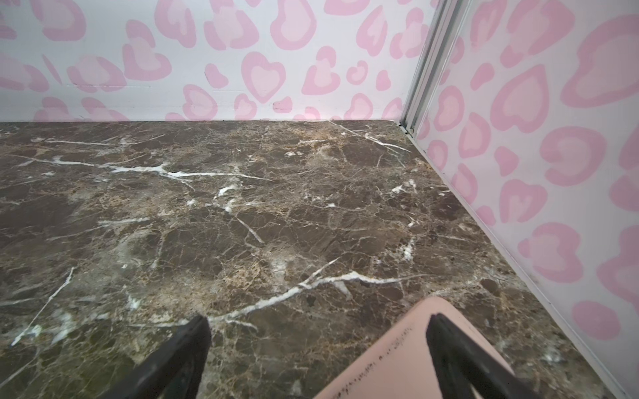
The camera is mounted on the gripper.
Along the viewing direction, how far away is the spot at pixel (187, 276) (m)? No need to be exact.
about 0.19 m
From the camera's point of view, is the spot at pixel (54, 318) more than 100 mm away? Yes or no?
yes
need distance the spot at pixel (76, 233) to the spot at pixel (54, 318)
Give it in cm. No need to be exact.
about 8 cm
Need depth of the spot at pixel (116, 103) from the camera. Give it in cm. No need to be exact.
about 37 cm
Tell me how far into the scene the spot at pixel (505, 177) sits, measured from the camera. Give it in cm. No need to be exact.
about 31 cm
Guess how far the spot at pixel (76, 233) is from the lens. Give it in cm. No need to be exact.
about 21 cm
